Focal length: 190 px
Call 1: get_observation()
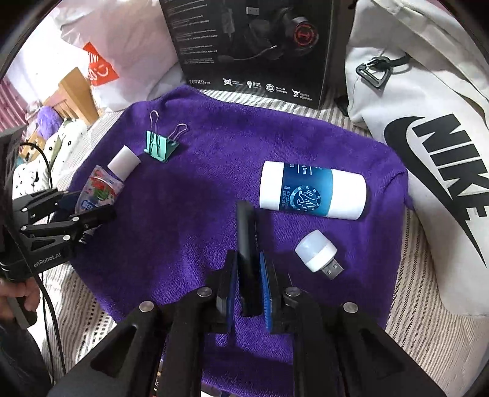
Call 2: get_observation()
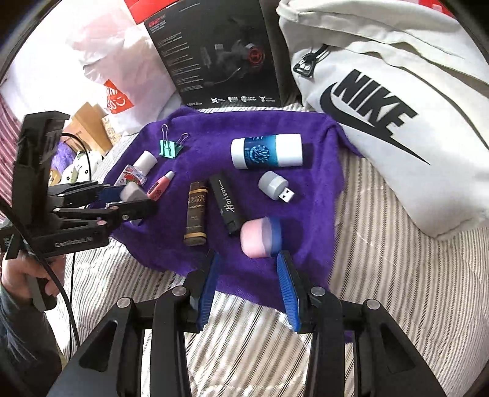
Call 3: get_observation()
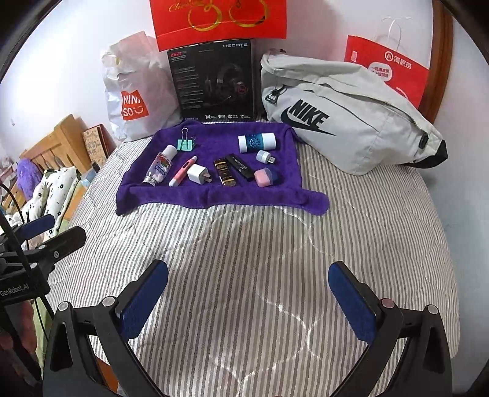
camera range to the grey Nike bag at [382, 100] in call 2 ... 0.114 m.
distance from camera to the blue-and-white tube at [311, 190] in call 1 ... 0.117 m.
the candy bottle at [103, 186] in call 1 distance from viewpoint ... 0.150 m.
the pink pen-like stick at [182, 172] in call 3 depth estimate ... 0.345 m.
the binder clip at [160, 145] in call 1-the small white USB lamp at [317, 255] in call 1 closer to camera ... The small white USB lamp.
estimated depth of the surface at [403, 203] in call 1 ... 0.108 m.
